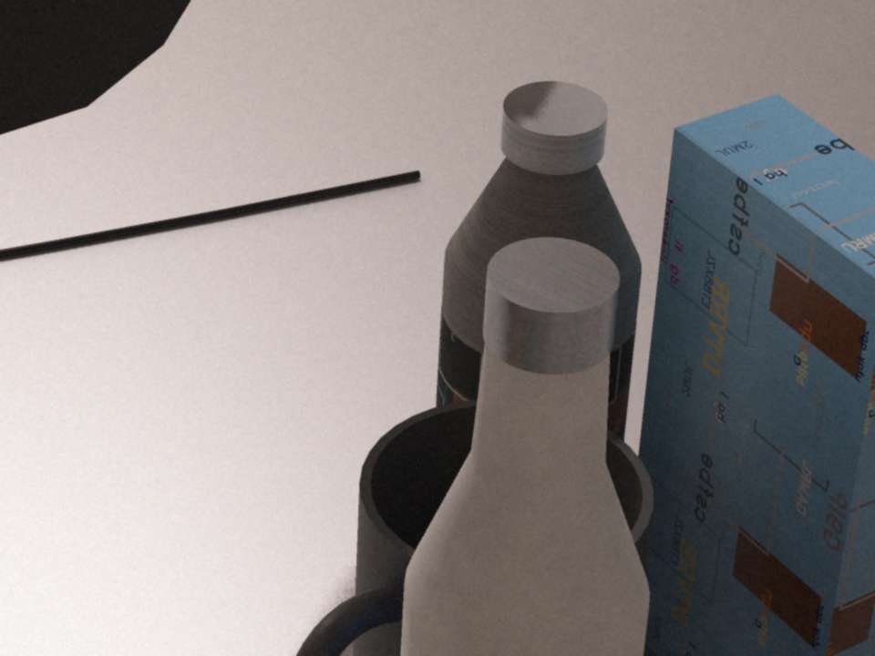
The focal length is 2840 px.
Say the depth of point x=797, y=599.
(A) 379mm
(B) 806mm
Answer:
B
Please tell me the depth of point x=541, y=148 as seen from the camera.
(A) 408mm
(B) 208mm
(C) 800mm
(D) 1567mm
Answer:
C
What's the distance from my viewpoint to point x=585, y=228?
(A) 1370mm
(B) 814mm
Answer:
B
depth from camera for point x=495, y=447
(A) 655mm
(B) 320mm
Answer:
A
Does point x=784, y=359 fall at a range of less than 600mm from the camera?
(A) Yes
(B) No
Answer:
B
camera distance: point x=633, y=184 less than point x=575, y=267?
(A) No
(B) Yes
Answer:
A
